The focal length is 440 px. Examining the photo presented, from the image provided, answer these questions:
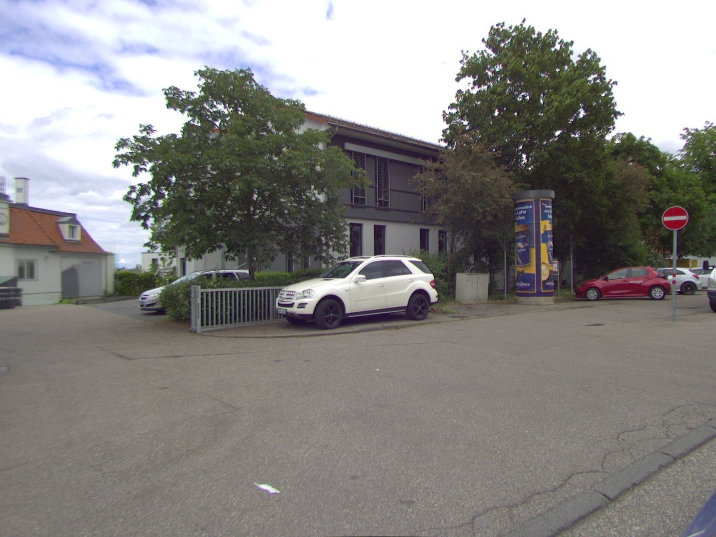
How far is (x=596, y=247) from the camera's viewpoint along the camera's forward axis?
2653 centimetres

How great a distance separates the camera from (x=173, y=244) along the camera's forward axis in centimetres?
1161

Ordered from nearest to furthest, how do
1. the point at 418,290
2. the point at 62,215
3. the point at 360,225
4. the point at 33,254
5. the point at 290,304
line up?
the point at 290,304
the point at 418,290
the point at 360,225
the point at 33,254
the point at 62,215

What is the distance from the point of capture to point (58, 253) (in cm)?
3864

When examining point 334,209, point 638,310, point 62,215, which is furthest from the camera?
point 62,215

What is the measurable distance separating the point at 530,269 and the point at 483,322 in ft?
18.9

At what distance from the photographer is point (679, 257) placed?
36.5 m

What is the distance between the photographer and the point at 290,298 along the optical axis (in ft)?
36.1

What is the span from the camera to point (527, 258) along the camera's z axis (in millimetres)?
16360

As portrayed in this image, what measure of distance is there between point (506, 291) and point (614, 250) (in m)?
7.44

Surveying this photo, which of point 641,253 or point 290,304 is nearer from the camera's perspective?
point 290,304

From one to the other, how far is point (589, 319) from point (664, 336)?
3198 millimetres

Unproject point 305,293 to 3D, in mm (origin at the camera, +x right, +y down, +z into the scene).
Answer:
(-1239, 573, 10708)

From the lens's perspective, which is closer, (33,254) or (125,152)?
(125,152)

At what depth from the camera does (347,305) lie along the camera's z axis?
11123 millimetres

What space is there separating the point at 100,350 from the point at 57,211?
38.0 m

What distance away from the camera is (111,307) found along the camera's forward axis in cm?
1961

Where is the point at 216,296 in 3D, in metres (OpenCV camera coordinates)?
(-3.78, 0.72, 12.11)

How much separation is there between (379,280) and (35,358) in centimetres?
736

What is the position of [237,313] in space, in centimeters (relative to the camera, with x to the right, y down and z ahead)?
(-324, 117, 1219)

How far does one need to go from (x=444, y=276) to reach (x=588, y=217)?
36.1 feet

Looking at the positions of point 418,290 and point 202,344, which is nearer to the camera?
point 202,344

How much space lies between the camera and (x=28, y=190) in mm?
37887
